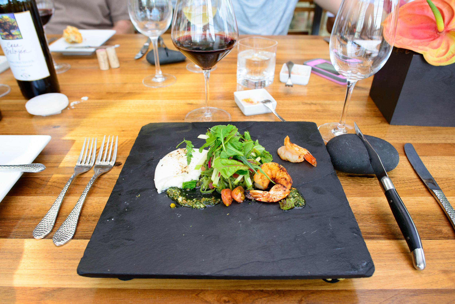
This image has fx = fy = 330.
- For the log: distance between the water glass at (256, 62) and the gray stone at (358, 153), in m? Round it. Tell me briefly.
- ~0.30 meters
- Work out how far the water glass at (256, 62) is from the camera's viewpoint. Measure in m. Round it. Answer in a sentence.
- That's 0.64 meters.
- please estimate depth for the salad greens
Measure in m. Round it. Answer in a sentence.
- Its depth is about 0.38 meters.
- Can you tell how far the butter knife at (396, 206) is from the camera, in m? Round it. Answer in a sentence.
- I'd say 0.36 meters.
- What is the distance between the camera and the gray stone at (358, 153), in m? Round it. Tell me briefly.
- Close to 0.43 meters.
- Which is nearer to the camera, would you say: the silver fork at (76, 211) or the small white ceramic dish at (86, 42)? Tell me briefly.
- The silver fork, by the look of it.
